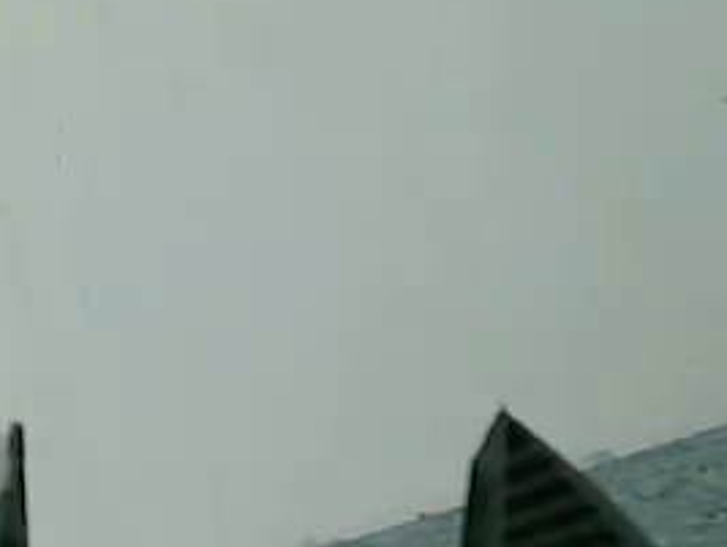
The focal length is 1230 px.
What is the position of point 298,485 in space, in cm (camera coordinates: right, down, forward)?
(-2.6, 8.6, 50.0)

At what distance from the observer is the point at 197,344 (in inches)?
18.81

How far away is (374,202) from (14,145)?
5.57 inches

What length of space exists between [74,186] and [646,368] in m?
0.25

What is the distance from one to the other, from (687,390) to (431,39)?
0.18 m

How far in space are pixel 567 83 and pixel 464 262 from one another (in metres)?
0.08

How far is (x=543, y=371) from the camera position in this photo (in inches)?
20.56

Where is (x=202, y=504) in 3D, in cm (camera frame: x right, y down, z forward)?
(-6.4, 9.3, 49.0)

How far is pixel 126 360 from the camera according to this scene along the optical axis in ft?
1.54

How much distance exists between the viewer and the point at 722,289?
53.8 cm

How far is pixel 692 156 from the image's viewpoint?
522 millimetres

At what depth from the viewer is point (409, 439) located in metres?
0.51

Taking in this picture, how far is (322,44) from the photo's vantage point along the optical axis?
0.47 meters

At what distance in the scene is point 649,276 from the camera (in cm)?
52.7

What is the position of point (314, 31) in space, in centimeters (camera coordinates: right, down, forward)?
(-1.8, -9.2, 46.6)

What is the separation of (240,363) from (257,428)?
0.03 meters

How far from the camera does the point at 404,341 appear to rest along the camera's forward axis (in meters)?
0.50

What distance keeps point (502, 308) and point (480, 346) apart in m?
0.02
